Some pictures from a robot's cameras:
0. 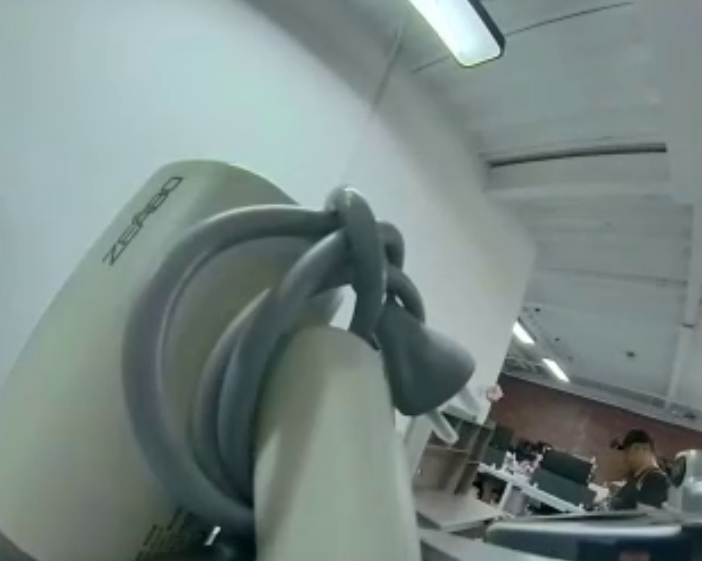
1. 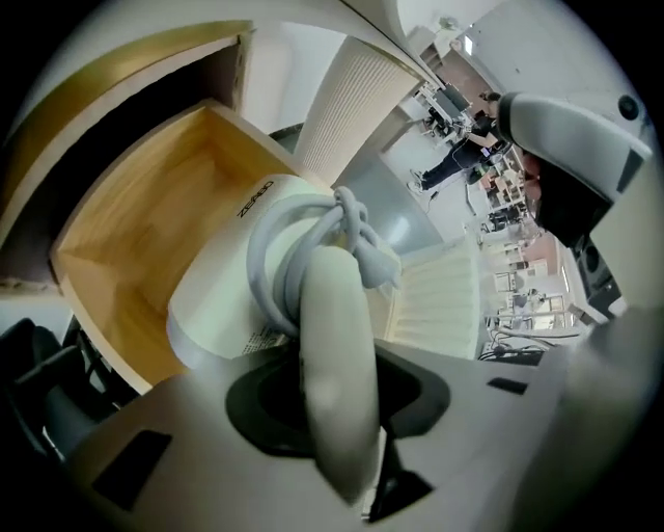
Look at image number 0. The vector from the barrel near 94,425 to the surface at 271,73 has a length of 1.5 metres.
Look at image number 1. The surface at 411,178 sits 1.5 metres from the camera.
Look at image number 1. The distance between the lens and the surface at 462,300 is 0.1 metres.
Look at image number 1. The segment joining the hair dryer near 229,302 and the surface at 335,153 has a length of 0.7 metres.
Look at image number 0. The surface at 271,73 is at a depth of 1.2 metres.
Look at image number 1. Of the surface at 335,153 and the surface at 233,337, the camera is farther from the surface at 335,153.
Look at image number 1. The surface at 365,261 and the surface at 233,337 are 0.1 metres apart.
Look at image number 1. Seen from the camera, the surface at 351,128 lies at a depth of 0.5 metres.
